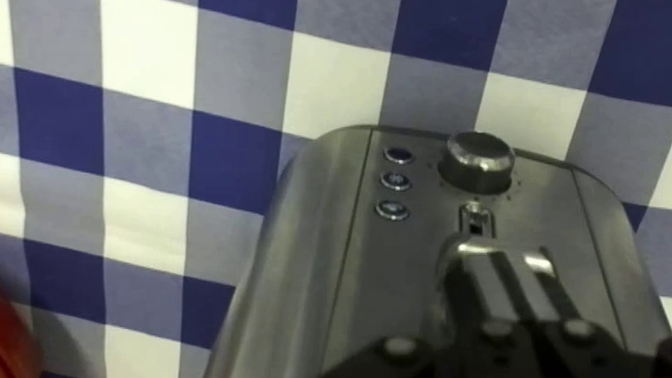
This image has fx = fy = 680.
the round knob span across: 2.4 cm
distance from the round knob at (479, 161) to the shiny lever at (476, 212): 1.9 cm
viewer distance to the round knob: 23.4 cm
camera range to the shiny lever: 22.7 cm
